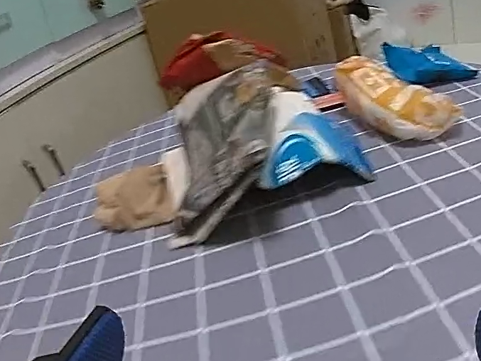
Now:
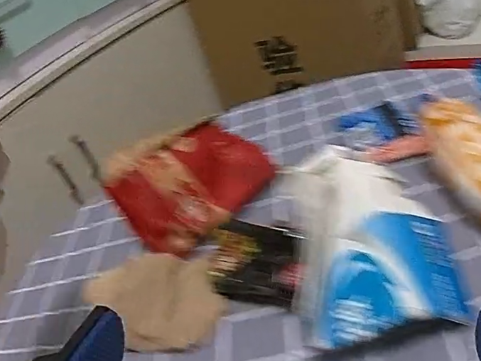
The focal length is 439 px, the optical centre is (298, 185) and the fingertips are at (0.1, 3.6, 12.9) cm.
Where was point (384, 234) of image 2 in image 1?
[307, 121]
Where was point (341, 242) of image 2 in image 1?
[280, 134]
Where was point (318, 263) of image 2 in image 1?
[266, 150]
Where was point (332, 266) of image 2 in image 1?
[275, 149]
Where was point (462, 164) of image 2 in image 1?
[363, 91]
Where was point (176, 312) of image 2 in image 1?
[164, 200]
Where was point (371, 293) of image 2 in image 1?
[300, 152]
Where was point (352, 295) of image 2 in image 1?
[288, 158]
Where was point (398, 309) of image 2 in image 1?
[317, 155]
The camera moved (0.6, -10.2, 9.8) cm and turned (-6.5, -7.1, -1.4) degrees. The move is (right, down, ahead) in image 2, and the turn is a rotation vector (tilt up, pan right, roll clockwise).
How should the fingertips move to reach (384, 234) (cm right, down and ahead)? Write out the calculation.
Match in image 1: (307, 121)
Lens distortion: small
Corrected for the turn = (307, 121) rotated by (6.5, 7.1, 1.4) degrees = (365, 69)
Parallax in y = 69 - 234 = -165 px
Pixels from centre = 69 - 185 = -116 px
Depth = (focal length · move down - pixels from centre · move ahead) / parallax = (439 · (-10.2) - (-116) · 9.8) / (-165) = (-4477.8 - (-1136.8)) / (-165) = -3341 / (-165) = 20.2 cm
Right of the camera = (x - centre x) · depth / focal length = (384 - 298) · 20.2 / 439 = 4.0 cm
Down from the camera = (y - centre y) · depth / focal length = (234 - 185) · 20.2 / 439 = 2.3 cm
Offset = (right, down, depth) - fingertips = (4.0, 2.3, 20.2) - (0.1, 3.6, 12.9) = (3.9, -1.3, 7.3) cm
Would the fingertips close on that exact spot? no
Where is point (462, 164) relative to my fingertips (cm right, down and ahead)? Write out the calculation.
Match in image 1: (363, 91)
Lens distortion: small
Corrected for the turn = (363, 91) rotated by (6.5, 7.1, 1.4) degrees = (426, 36)
Parallax in y = 36 - 164 = -128 px
Pixels from centre = 36 - 185 = -149 px
Depth = (focal length · move down - pixels from centre · move ahead) / parallax = (439 · (-10.2) - (-149) · 9.8) / (-128) = (-4477.8 - (-1460.2)) / (-128) = -3017.6 / (-128) = 23.6 cm
Right of the camera ≈ 9.3 cm
Down from the camera ≈ -1.2 cm
Offset = (right, down, depth) - fingertips = (9.3, -1.2, 23.6) - (0.1, 3.6, 12.9) = (9.2, -4.8, 10.7) cm
Would the fingertips close on that exact spot? no
